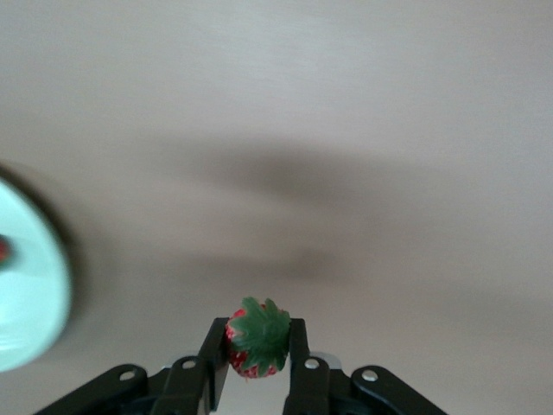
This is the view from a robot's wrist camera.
### In a horizontally flipped, selfie-style version of this photo, is the pale green plate at (35, 277) on the right or left?
right

### If you had to point to where the pale green plate at (35, 277) is, would you point left or right of centre?
left

